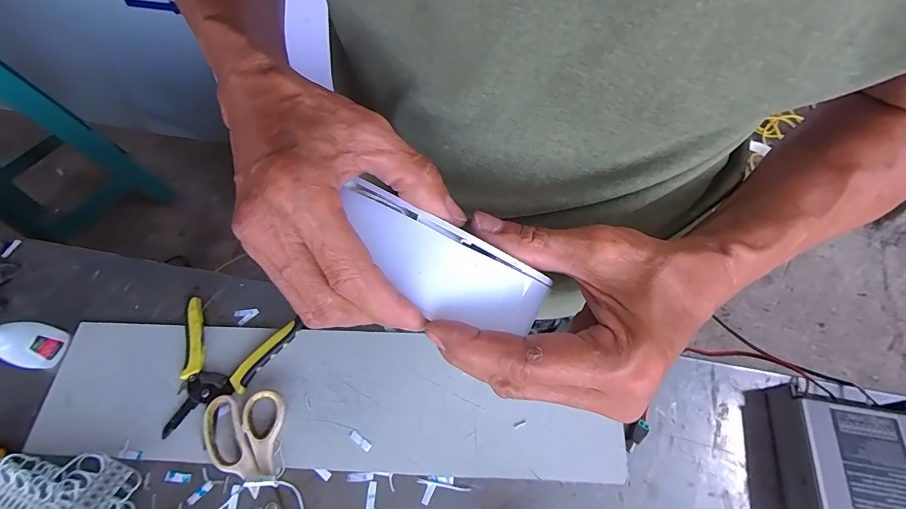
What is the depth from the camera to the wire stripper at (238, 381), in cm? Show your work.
Edges: (194, 296), (165, 439)
Actual size across the view ≈ 15.8 cm
Size in the image = √((194 − 165)² + (439 − 296)²) = 146 px
Focal length ≈ 410 px
Distance = focal length × actual size ÷ size in the image = 410 × 15.8 ÷ 146 = 44.4 cm
